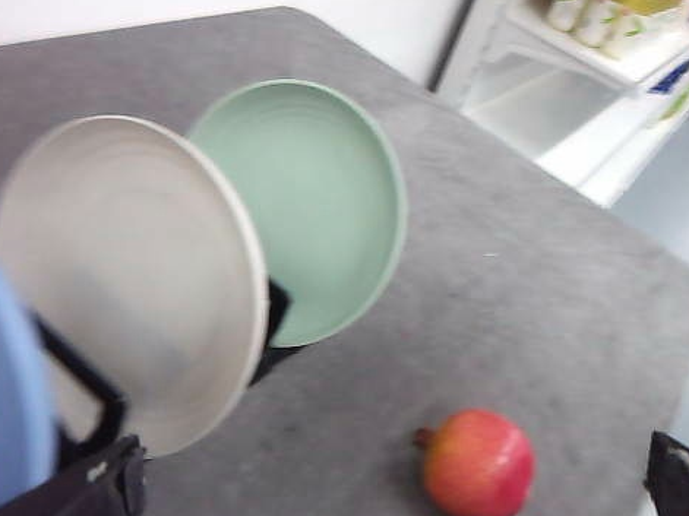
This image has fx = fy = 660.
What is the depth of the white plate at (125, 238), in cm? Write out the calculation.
Actual size ≈ 19.8 cm
Opposite edges: (45, 136), (242, 391)
Size in the image = √((242 - 45)² + (391 - 136)²) = 322 px
Distance from the camera = focal length × actual size / size in the image = 660 × 19.8 / 322 = 40.6 cm
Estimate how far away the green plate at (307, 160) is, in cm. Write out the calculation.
Actual size ≈ 19.2 cm
Opposite edges: (266, 82), (360, 314)
Size in the image = √((360 - 266)² + (314 - 82)²) = 250 px
Distance from the camera = focal length × actual size / size in the image = 660 × 19.2 / 250 = 50.7 cm
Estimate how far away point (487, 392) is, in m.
0.606
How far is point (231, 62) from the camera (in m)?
0.878
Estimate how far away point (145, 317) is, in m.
0.431
